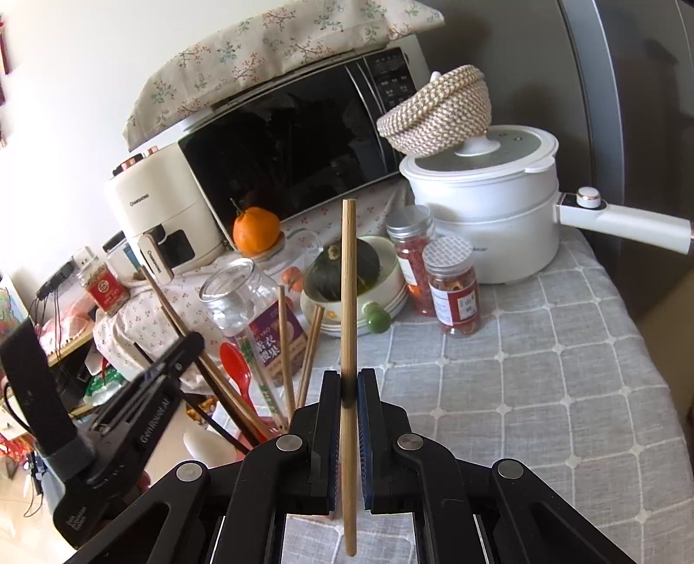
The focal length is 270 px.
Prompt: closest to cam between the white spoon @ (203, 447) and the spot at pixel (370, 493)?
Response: spot at pixel (370, 493)

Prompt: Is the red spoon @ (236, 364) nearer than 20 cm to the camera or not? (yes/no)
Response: no

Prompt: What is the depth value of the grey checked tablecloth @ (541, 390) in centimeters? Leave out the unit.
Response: 29.0

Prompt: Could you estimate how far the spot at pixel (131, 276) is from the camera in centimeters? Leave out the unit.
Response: 72.2

